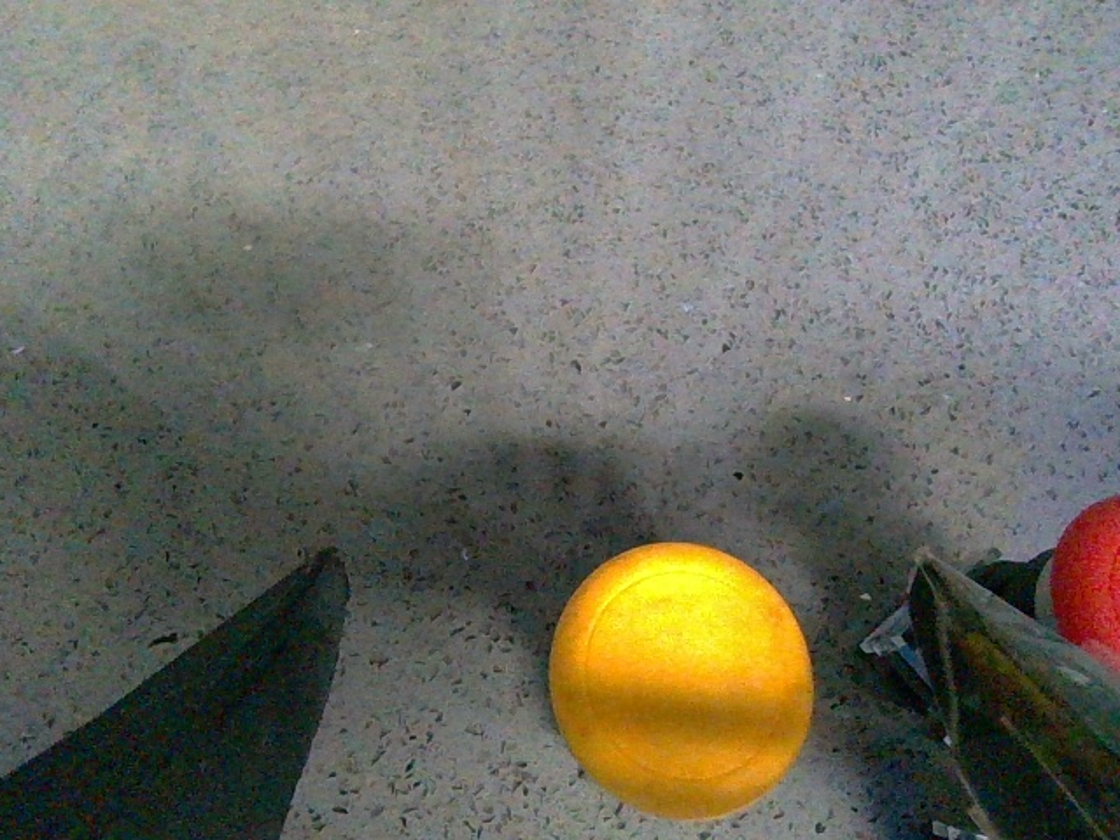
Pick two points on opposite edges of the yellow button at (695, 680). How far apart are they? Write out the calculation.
True size ≈ 3.7 cm
Endpoints: (550, 680), (811, 680)
Size in pixels = 811 − 550 = 261 px
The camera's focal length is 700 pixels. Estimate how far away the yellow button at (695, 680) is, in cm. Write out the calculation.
Depth = focal length × true size / size in pixels = 700 × 3.7 / 261 = 9.9 cm
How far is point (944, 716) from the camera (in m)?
0.09
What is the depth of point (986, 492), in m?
0.19
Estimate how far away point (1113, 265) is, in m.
0.22
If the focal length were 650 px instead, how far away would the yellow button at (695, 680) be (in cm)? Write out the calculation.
Depth = focal length × true size / size in pixels = 650 × 3.7 / 261 = 9.2 cm
